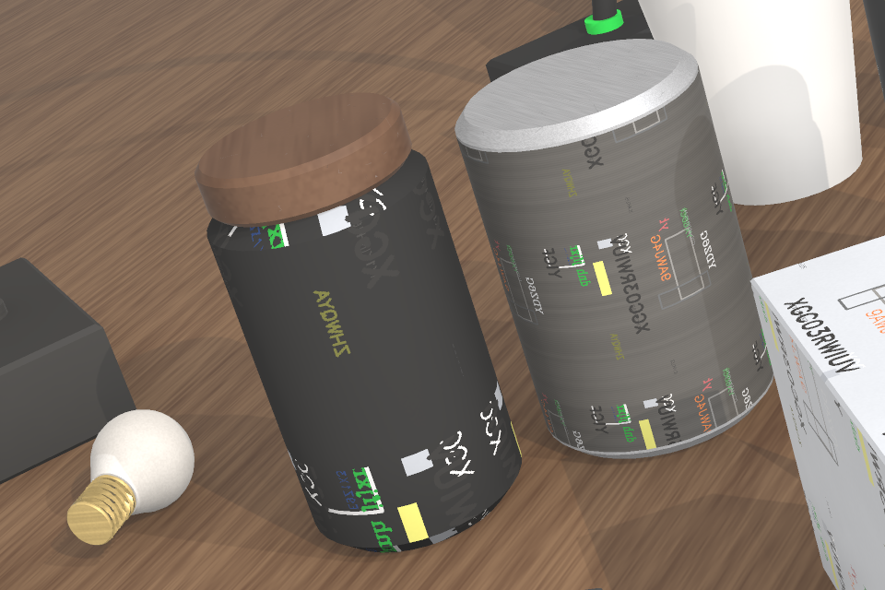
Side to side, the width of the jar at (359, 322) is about 66 mm.
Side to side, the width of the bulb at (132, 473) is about 31 mm.
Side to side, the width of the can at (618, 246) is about 72 mm.
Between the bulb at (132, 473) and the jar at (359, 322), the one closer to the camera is the jar.
